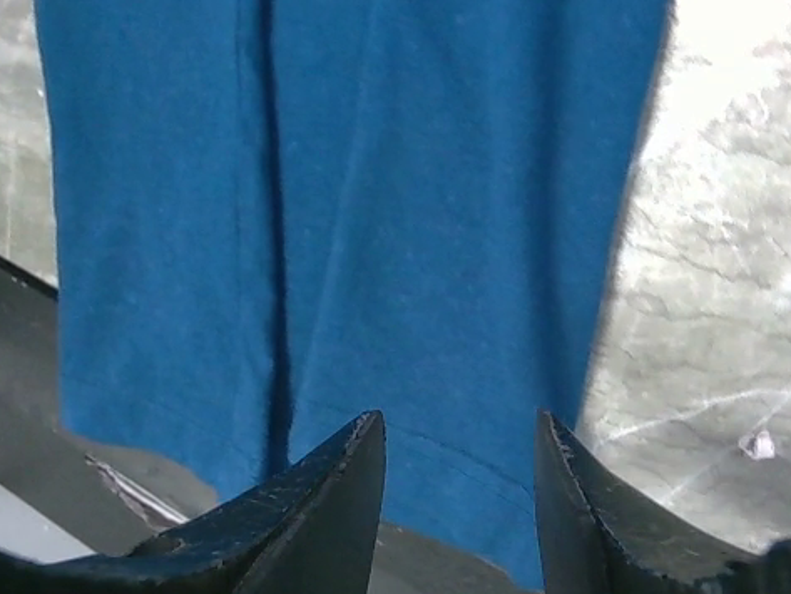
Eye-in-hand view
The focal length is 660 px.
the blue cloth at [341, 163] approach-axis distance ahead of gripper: 0.098 metres.
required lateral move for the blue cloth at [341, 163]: Left.
